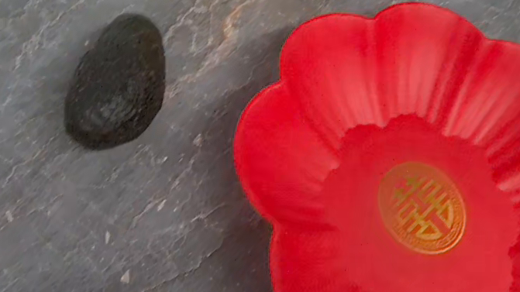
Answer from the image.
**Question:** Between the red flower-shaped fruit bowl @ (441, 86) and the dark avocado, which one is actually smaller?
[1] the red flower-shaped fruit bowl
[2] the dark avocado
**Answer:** 2

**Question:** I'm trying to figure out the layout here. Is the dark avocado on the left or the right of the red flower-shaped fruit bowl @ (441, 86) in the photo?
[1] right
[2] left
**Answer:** 2

